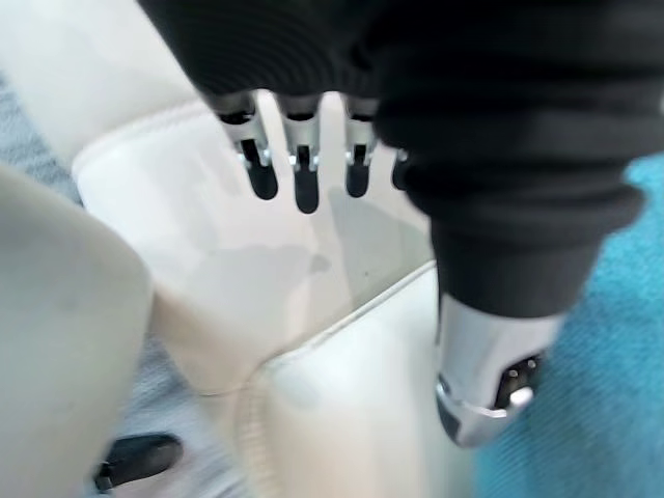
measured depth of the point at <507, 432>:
13.9 cm.
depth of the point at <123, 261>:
16.8 cm.
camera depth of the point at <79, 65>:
15.9 cm.
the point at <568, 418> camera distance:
12.3 cm.
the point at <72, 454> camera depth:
13.5 cm.
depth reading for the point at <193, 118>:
17.6 cm.
